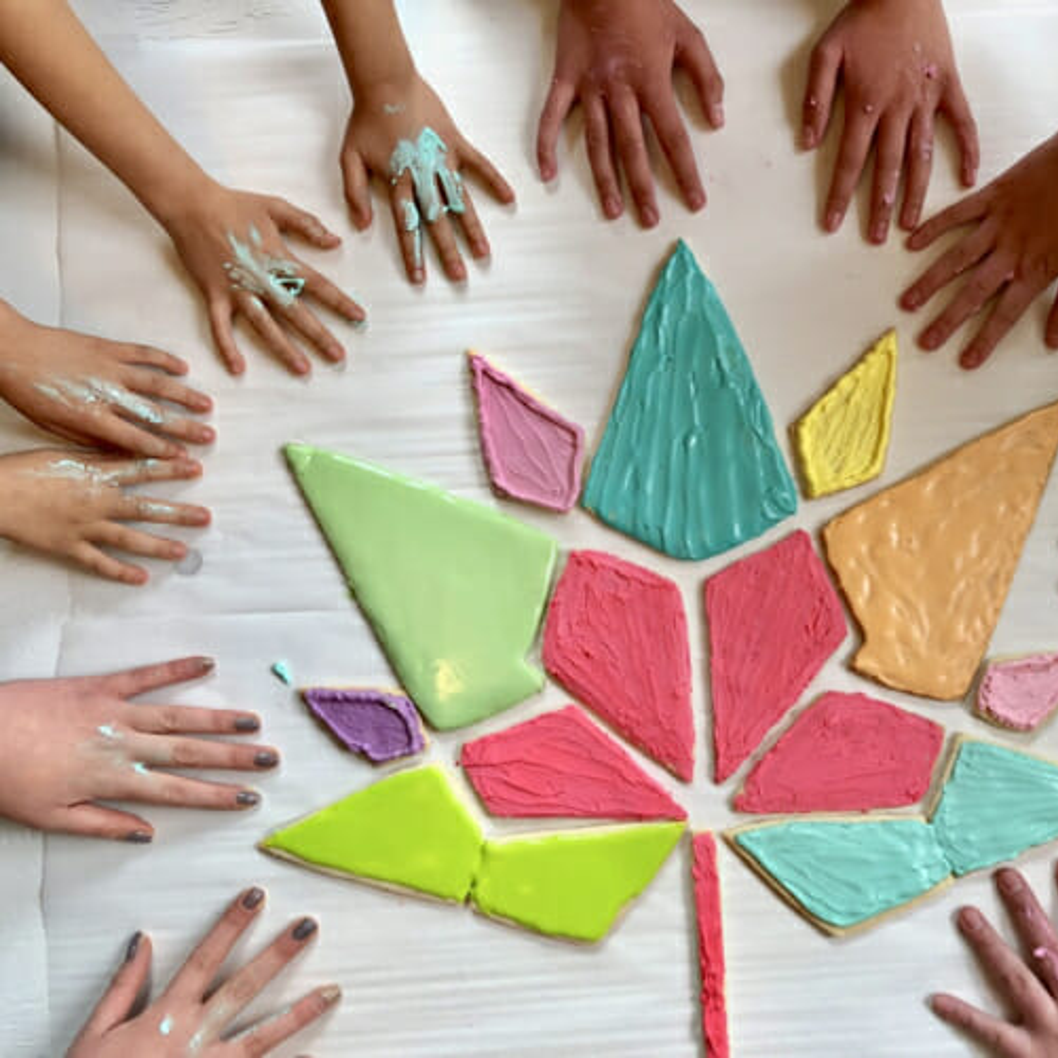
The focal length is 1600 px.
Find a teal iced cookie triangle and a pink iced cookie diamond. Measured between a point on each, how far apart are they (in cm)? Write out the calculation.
Teal iced cookie triangle: pixel (689, 429), depth ≈ 134.1 cm
Pink iced cookie diamond: pixel (767, 640), depth ≈ 132.8 cm
Offset across the image ≈ 18.7 cm
Depth offset = 134.1 - 132.8 = 1.3 cm
Straight-line distance = √(offset across the image² + depth offset²) = √(18.7² + 1.3²) = 18.7 cm
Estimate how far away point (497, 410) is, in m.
1.346
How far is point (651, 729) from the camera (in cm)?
132.0
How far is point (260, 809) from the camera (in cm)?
131.4
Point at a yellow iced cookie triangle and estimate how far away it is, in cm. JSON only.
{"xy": [942, 554], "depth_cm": 133.0}
